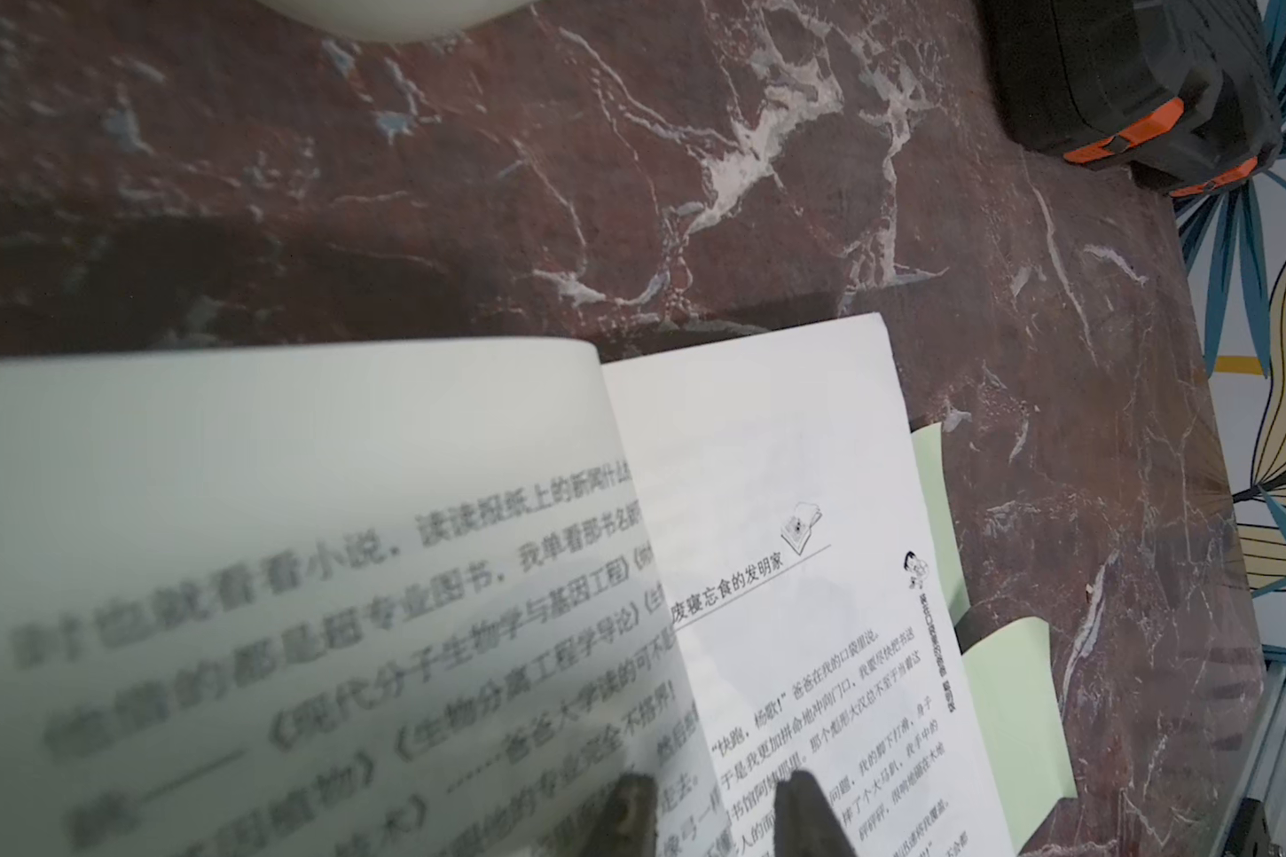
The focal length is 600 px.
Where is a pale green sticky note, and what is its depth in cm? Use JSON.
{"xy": [1007, 665], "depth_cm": 25.2}
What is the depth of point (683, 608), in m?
0.149
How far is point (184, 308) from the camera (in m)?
0.107
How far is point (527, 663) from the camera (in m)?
0.090
